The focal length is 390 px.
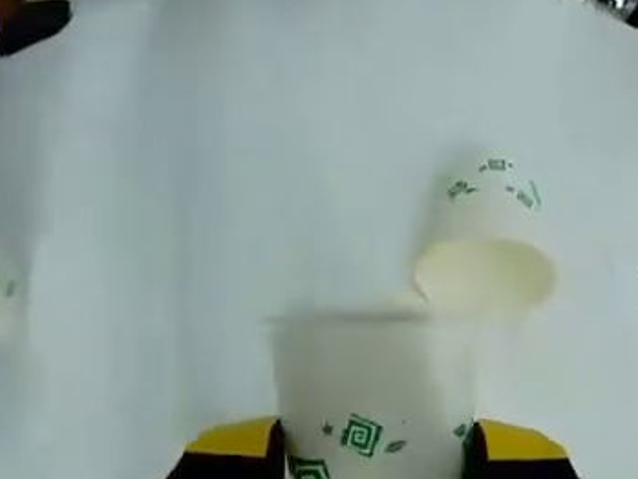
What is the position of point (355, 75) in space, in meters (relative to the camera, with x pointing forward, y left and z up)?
(0.306, -0.028, 0.139)

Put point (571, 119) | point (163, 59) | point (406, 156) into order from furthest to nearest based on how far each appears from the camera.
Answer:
1. point (571, 119)
2. point (163, 59)
3. point (406, 156)

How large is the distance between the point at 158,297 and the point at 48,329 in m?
0.080

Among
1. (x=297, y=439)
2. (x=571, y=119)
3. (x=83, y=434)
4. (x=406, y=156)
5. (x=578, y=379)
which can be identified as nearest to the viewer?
(x=297, y=439)

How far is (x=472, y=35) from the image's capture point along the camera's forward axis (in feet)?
1.205

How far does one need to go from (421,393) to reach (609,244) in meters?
0.281

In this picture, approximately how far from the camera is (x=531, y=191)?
19.6 cm

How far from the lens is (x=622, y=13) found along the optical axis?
240.5cm

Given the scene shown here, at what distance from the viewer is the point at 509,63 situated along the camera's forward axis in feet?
1.156

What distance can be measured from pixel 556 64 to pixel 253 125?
37.6 cm

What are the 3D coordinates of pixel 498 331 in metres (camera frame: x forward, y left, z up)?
(0.217, -0.111, -0.059)

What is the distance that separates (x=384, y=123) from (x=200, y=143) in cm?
13.9

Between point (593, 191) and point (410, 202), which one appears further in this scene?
point (593, 191)

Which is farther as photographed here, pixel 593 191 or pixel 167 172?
pixel 593 191

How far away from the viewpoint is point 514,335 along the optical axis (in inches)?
8.55

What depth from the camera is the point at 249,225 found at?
0.768 feet

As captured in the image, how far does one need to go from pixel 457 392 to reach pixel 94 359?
195mm

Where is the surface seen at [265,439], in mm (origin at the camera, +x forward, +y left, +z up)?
(92, 16, -53)

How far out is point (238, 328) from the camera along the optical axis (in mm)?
206

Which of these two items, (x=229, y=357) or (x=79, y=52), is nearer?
(x=229, y=357)

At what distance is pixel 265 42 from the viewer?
0.317 m

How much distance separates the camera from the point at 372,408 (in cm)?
8.6

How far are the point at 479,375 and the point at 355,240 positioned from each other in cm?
11.3
